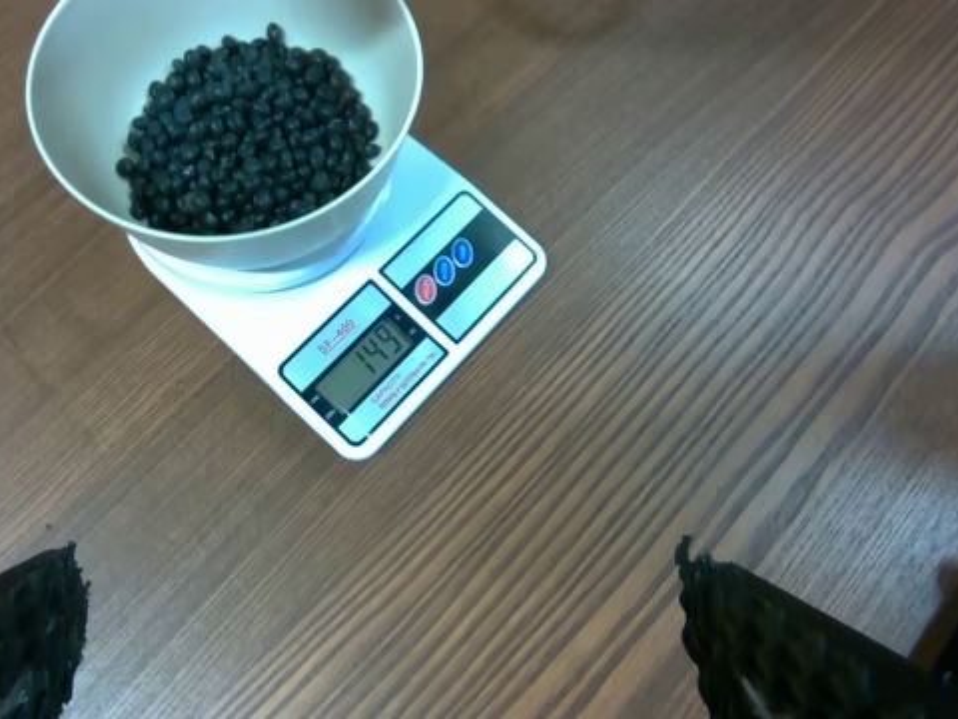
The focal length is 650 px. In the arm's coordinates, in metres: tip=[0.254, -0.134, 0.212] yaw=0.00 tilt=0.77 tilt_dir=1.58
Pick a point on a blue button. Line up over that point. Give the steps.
Blue button: at (450, 268)
Spot straight below the gripper: (403, 578)
Error right in the picture ~ 0.024 m
Error up in the picture ~ 0.153 m
Picture right, in the arm's axes = (cos(yaw), sin(yaw)) = (cos(0.00), sin(0.00)) = (1.000, 0.000)
Picture up, in the arm's axes = (-sin(yaw), cos(yaw)) = (0.000, 1.000)
Move = error right * picture right + error up * picture up = 0.024 * (1.000, 0.000) + 0.153 * (0.000, 1.000) = (0.024, 0.153) m
Goal = tip + move = (0.254, -0.134) + (0.024, 0.153) = (0.278, 0.019) m
Length of the move = sqrt(0.024**2 + 0.153**2) = 0.155 m
Lined up before moving (within 0.02 m)? 0.155 >= 0.02, so no
